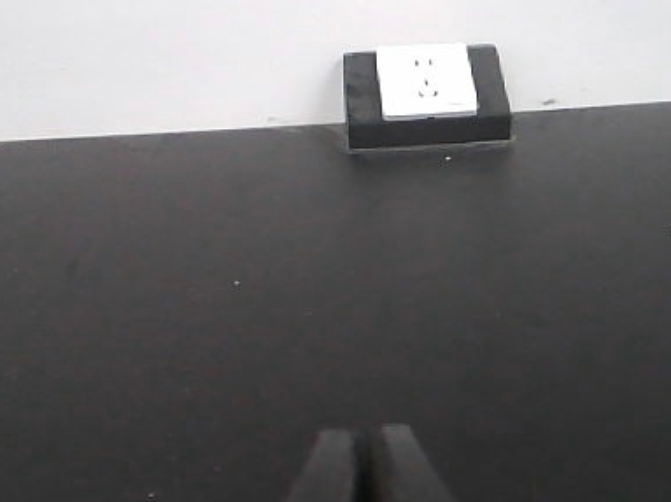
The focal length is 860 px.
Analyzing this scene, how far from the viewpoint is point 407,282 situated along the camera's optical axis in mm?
518

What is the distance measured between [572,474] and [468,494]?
4.4 cm

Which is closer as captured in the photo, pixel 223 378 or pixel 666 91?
pixel 223 378

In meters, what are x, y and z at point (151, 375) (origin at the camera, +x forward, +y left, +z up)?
(0.438, 0.093, -0.063)

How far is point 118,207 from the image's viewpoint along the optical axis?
661mm

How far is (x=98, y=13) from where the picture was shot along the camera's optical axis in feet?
2.601

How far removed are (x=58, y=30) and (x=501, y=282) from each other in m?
0.502

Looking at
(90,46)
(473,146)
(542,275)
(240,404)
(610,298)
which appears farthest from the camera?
(90,46)

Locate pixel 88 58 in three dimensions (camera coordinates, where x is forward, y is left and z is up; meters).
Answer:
(0.809, 0.227, 0.177)

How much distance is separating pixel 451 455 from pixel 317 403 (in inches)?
2.88

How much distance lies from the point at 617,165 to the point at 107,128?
0.469m

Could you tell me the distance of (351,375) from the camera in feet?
1.405

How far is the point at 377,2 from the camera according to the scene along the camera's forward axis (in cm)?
79.7

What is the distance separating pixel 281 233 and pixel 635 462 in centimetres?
31.0

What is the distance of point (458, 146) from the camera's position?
755mm

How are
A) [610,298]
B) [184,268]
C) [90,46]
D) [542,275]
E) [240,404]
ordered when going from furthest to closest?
1. [90,46]
2. [184,268]
3. [542,275]
4. [610,298]
5. [240,404]

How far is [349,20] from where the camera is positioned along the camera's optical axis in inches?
31.62

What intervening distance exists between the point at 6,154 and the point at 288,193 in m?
0.289

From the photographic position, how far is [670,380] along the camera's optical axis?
40.6 centimetres

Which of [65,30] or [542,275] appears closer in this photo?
[542,275]

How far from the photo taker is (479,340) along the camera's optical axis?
452mm

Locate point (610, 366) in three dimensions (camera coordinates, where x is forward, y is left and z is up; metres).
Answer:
(0.420, -0.135, -0.057)

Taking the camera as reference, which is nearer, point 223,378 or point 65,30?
point 223,378
